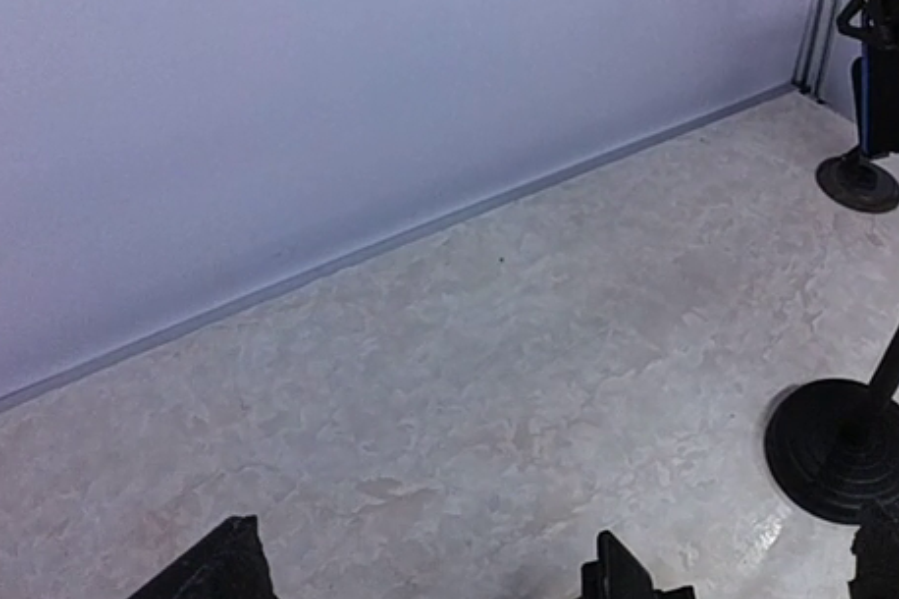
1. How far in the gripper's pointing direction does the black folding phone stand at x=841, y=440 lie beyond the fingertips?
242 mm
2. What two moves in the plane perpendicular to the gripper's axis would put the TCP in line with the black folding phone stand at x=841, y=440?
188 mm right and 227 mm down
